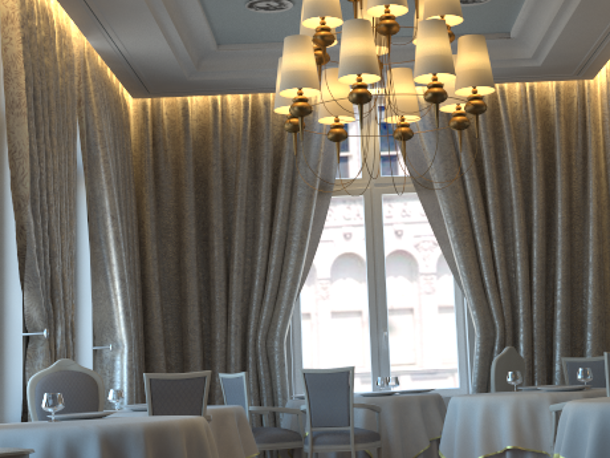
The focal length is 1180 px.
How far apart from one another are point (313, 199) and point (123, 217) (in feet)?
6.71

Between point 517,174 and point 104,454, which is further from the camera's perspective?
point 517,174

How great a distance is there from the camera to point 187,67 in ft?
38.2

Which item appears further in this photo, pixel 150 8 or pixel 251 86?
pixel 251 86

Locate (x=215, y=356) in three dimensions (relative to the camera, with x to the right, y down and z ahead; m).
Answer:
(-0.92, 1.31, 12.20)

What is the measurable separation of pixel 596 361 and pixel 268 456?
10.5 ft

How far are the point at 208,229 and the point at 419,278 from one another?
24.2ft

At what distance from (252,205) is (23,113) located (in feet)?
14.6

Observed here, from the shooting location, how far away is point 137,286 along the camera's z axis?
12.1 m

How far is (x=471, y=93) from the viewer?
753cm

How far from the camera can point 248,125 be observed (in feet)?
41.2

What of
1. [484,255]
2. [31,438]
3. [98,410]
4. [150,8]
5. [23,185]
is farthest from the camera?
[484,255]

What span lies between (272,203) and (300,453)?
2.97 metres

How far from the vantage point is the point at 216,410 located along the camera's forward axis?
906 centimetres

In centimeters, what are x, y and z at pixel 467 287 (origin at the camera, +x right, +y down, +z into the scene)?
(168, 60, 1211)

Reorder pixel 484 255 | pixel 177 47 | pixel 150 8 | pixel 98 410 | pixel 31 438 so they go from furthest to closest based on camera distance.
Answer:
pixel 484 255
pixel 177 47
pixel 150 8
pixel 98 410
pixel 31 438

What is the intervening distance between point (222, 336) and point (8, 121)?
14.2 ft

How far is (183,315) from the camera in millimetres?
12271

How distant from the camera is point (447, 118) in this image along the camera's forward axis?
12.5 m

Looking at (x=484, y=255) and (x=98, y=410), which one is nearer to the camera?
(x=98, y=410)

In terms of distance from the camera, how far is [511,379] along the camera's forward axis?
966 centimetres

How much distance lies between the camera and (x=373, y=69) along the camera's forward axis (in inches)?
272

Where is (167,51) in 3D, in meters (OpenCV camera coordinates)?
(-1.26, -1.64, 10.87)
